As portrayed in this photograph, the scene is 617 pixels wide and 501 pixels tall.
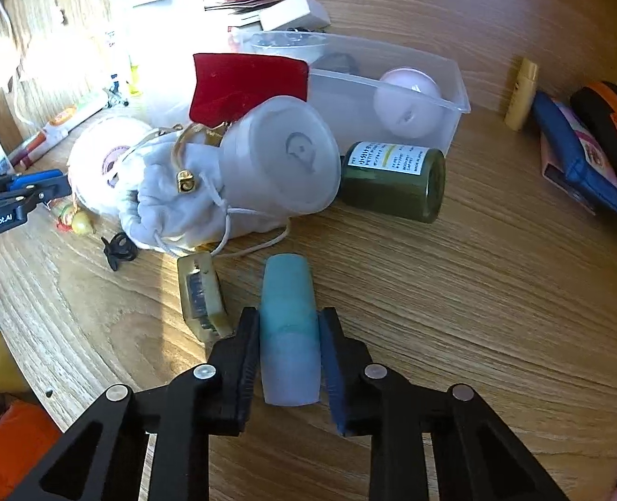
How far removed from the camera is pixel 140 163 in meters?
0.137

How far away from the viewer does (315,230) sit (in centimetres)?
16.8

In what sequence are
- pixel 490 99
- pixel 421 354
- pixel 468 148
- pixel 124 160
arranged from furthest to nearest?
pixel 490 99, pixel 468 148, pixel 124 160, pixel 421 354

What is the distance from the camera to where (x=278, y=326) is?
0.324 feet

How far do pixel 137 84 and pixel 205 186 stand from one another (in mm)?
346

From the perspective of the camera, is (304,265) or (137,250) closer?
(304,265)

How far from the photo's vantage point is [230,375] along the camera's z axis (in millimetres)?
72

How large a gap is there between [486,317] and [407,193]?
7.9 cm

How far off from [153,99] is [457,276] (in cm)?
40.9

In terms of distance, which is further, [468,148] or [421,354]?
[468,148]

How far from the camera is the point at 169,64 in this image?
298mm

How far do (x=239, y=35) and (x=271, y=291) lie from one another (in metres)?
0.307

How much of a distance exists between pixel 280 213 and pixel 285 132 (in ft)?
0.133

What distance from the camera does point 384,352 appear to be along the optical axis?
0.122 meters

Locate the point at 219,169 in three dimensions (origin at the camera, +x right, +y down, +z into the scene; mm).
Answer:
(-44, -41, 136)

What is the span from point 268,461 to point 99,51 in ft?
1.726

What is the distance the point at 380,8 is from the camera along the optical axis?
10.88 inches

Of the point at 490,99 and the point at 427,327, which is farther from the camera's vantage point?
the point at 490,99

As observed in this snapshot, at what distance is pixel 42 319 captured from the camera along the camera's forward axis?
0.118 m

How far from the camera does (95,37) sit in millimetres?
259

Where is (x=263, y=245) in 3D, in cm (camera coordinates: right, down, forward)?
(-2.4, -0.3, 15.7)

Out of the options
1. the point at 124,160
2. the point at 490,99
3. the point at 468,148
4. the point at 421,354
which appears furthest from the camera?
the point at 490,99

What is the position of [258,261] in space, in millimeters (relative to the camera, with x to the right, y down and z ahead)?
(-26, 6, 152)
